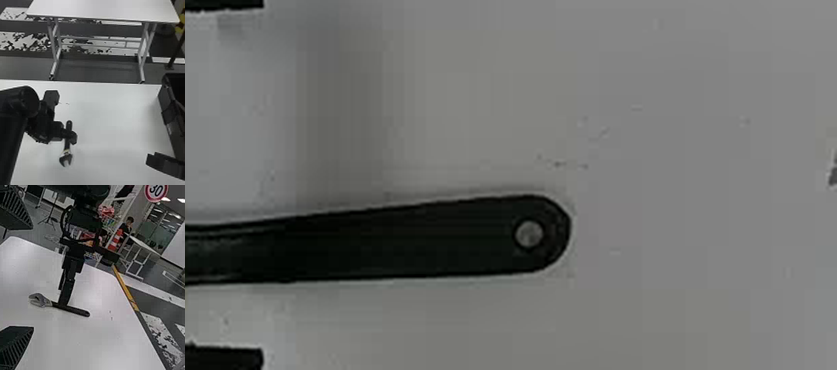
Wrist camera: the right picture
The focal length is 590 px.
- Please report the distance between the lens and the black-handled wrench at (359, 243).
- 18.4cm.
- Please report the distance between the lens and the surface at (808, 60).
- 19.4cm.
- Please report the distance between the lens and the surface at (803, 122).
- 19.7cm.
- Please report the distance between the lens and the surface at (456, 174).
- 19.1cm.
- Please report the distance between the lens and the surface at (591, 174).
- 19.4cm.
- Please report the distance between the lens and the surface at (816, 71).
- 19.4cm.
